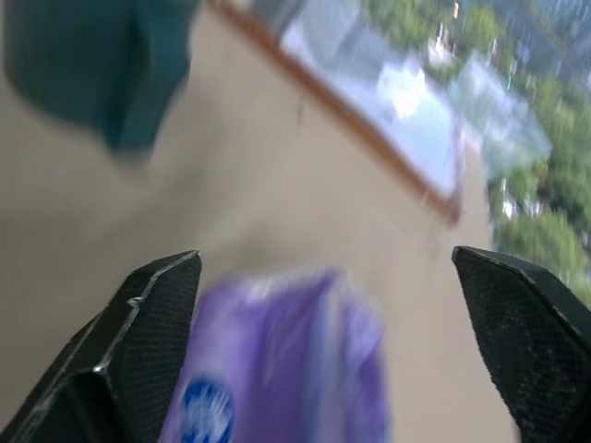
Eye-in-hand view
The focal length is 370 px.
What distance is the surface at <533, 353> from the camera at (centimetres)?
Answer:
6.9 cm
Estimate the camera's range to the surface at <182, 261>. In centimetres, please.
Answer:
9.0 cm
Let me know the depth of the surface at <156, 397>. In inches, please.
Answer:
2.8 in
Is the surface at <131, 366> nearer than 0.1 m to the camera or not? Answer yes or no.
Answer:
yes
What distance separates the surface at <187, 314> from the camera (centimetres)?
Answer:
9.1 cm
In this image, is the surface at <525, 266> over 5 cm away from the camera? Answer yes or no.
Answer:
yes
